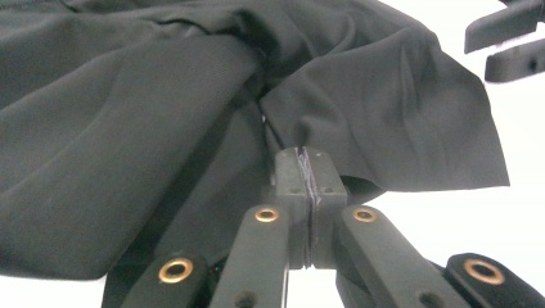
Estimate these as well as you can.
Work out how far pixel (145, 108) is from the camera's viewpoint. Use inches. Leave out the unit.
4.2

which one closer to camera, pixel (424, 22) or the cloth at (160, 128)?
cloth at (160, 128)

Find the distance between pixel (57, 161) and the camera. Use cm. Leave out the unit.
9.0

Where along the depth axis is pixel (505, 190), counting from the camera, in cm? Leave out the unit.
17.2

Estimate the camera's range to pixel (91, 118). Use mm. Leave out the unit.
104

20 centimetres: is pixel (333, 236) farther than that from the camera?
Nope

